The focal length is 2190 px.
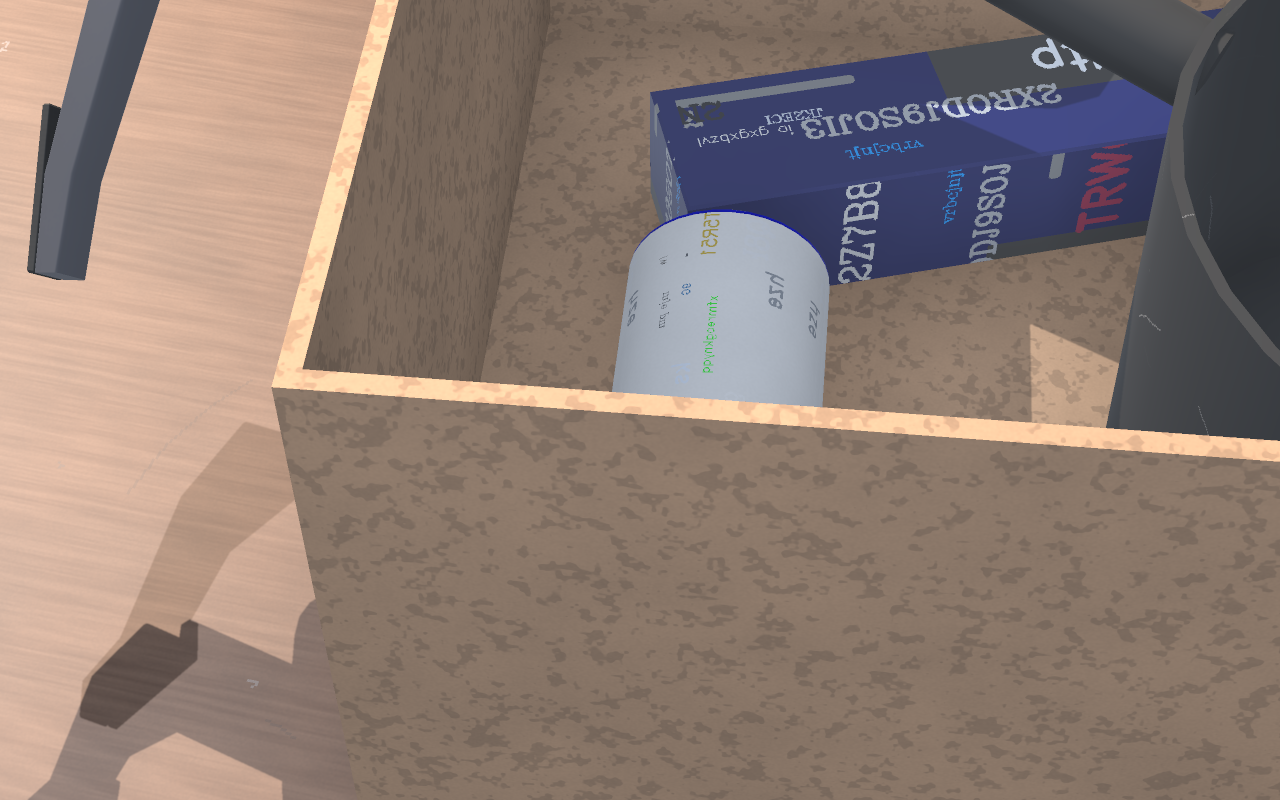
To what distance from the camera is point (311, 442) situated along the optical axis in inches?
15.13

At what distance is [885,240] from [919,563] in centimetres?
22.3

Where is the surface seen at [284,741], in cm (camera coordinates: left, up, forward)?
(8.5, -8.2, 52.5)

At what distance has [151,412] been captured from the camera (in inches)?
23.25

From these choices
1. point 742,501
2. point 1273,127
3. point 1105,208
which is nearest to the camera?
point 742,501

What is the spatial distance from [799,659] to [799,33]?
1.015ft

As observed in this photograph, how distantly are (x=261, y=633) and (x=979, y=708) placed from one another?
198 millimetres

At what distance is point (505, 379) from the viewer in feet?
1.95

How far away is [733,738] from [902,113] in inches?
8.68

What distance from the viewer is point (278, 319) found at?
0.61 meters

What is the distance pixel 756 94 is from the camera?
0.61m

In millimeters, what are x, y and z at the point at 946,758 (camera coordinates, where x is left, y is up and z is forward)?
(-62, -73, 444)

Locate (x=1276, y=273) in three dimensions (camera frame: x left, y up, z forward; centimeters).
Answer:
(-17.7, 3.5, 61.2)

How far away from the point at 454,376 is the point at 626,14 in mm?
186

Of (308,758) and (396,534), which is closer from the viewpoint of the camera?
(396,534)

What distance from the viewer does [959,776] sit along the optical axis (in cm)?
44.9

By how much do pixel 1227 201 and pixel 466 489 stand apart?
275 mm

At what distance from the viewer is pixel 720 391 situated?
52.1 cm

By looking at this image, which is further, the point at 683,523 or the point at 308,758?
the point at 308,758

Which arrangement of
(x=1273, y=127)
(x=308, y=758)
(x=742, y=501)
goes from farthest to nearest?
(x=1273, y=127) → (x=308, y=758) → (x=742, y=501)

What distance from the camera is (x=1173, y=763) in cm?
43.7

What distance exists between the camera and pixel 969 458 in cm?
37.0

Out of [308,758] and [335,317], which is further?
[308,758]
